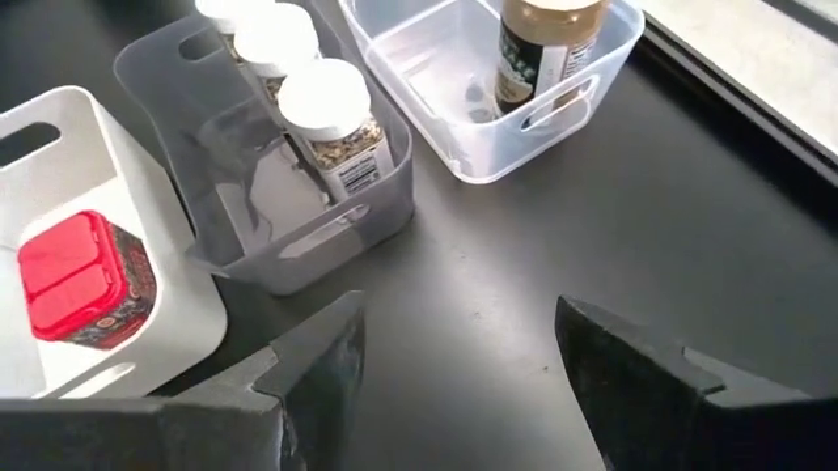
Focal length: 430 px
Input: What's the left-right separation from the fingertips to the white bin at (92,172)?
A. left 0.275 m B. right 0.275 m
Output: A
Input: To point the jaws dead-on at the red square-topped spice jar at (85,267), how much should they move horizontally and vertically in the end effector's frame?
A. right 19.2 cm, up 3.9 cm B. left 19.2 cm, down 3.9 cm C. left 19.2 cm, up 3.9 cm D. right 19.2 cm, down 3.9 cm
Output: B
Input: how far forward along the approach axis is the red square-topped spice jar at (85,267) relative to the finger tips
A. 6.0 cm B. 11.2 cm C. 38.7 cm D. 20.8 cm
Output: B
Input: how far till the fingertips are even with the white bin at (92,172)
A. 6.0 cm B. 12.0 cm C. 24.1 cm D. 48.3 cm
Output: C
